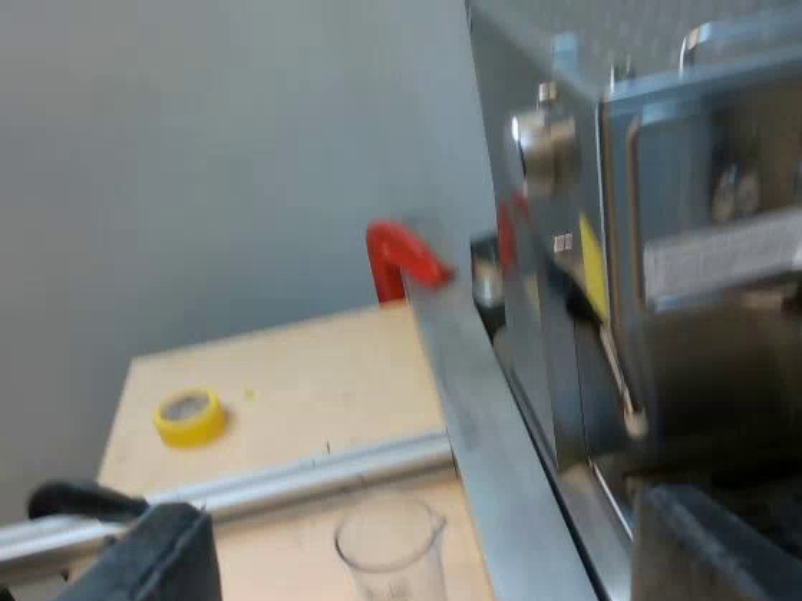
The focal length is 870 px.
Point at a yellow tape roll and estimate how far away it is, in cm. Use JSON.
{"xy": [191, 419], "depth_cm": 70.3}
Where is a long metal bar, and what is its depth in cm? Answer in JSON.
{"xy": [6, 555], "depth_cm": 62.2}
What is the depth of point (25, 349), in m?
0.91
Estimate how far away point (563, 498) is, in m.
0.51
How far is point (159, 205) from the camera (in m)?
0.85
